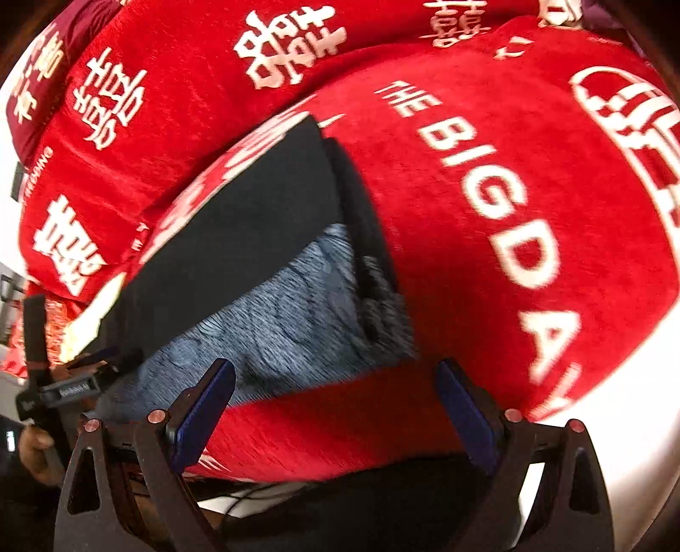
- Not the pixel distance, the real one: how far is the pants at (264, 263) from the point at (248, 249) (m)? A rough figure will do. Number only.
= 0.02
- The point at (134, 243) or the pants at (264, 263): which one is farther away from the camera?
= point at (134, 243)
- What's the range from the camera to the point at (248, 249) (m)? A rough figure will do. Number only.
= 0.14
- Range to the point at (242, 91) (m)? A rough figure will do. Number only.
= 0.34
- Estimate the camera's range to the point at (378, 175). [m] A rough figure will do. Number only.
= 0.15
